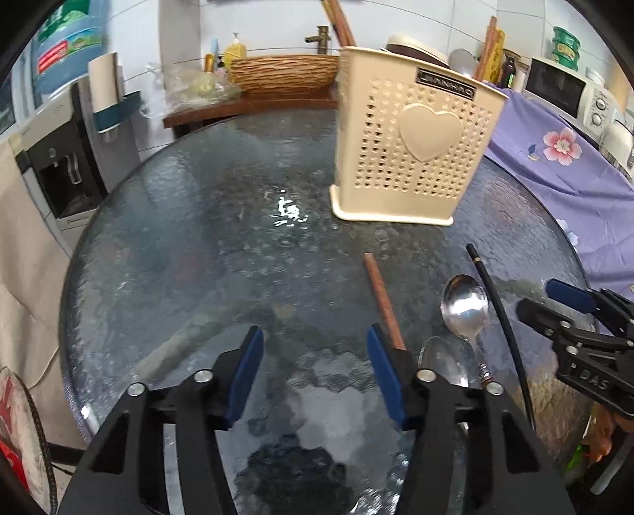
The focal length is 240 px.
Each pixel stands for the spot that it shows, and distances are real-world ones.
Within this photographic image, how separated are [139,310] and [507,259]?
0.36m

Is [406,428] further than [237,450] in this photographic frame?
No

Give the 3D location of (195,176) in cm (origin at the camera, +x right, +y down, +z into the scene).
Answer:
(-16.4, -12.3, 28.5)

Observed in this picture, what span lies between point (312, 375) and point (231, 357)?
0.211 ft

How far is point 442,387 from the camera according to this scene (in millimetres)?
68

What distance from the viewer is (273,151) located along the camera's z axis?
331mm

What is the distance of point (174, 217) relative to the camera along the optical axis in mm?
227

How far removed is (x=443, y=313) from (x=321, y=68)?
76.9cm

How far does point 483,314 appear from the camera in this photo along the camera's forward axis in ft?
0.49

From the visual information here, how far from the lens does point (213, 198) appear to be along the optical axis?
0.25 m

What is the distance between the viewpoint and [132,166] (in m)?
0.64

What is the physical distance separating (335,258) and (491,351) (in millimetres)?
152

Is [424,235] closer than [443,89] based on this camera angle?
No

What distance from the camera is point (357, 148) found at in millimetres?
172

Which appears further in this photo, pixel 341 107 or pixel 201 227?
pixel 201 227

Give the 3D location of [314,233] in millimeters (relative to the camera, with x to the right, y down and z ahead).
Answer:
(-2, -30, 218)

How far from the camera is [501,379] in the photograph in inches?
5.13

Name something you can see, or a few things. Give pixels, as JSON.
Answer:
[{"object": "glass table", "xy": [166, 246]}]
